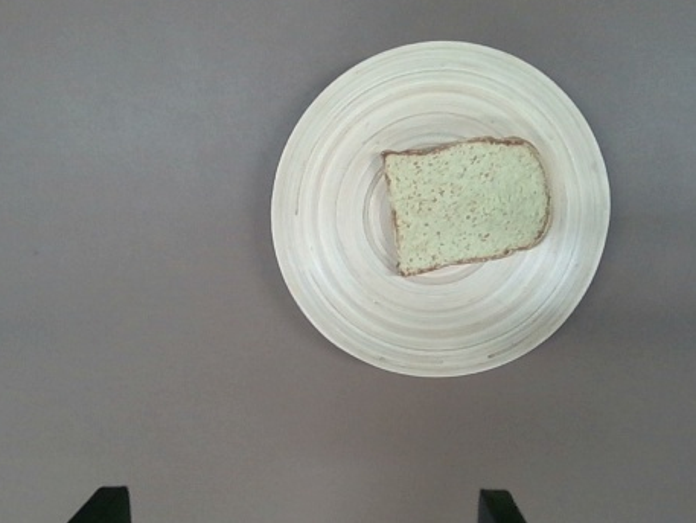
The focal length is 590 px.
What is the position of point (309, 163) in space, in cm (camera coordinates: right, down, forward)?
(-3.5, -8.9, 55.0)

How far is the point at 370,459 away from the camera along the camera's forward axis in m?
0.62

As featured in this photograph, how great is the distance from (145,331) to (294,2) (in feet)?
1.17

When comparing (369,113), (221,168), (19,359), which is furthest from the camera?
(19,359)

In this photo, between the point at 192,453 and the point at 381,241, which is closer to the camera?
the point at 381,241

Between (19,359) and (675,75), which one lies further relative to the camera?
(19,359)

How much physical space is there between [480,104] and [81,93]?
380 mm

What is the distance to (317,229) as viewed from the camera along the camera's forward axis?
0.57 metres

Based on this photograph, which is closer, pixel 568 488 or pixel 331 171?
pixel 331 171

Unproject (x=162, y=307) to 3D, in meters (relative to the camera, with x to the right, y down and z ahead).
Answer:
(-0.194, 0.048, 0.611)

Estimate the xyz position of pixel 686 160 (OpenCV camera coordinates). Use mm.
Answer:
(316, -93, 559)

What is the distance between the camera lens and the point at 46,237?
605 mm

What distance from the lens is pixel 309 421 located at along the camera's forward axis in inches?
24.52

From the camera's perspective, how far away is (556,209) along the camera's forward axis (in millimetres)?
535

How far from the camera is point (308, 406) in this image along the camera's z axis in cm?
62.0

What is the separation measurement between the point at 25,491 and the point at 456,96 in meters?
0.63

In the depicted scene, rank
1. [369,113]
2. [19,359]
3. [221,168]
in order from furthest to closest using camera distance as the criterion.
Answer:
[19,359]
[221,168]
[369,113]

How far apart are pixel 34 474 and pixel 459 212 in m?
0.55

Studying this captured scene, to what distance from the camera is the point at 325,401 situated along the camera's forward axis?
24.36 inches

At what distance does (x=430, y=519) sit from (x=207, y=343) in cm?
30.9

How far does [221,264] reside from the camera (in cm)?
60.2

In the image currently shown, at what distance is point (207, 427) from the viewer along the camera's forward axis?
0.63 meters

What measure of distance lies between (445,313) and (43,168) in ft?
1.40
